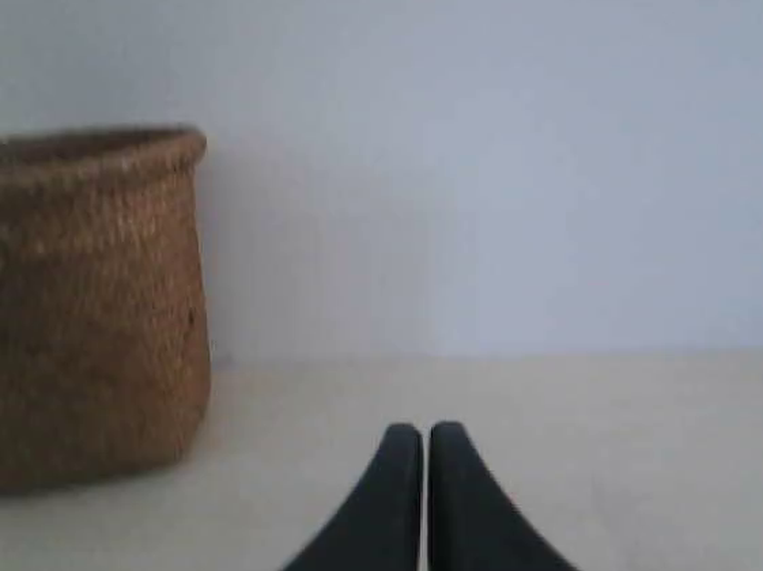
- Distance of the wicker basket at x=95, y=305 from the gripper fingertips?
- 420 mm.
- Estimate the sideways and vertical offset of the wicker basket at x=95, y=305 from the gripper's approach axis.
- 229 mm to the left, 103 mm down.
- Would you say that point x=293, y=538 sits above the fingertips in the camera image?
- No.
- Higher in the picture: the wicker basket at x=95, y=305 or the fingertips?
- The wicker basket at x=95, y=305.
